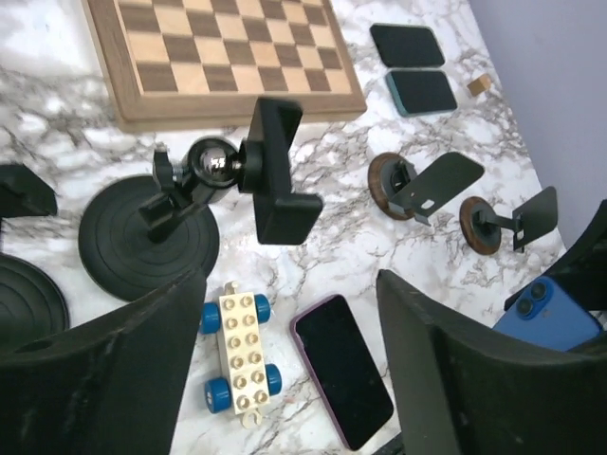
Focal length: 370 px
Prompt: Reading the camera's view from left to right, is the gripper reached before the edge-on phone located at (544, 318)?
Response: yes

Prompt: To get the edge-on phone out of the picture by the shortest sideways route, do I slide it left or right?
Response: right

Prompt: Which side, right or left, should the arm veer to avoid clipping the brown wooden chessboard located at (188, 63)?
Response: right

